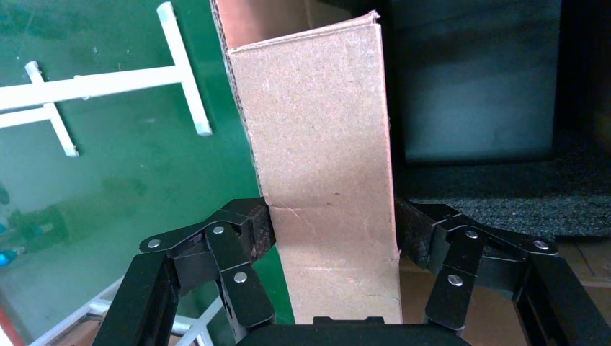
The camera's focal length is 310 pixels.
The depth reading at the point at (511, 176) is 34.3 centimeters.
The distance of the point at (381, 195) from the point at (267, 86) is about 6.2 centimeters.
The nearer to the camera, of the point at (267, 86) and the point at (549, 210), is the point at (267, 86).
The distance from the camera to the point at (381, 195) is 12.7 centimeters.
